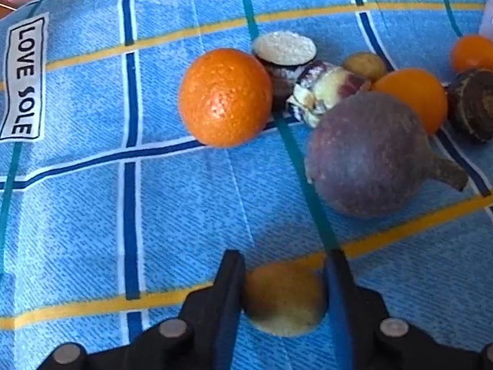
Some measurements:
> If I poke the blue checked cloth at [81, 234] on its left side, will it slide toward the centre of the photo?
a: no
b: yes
b
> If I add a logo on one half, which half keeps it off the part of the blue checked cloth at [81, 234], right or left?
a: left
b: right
b
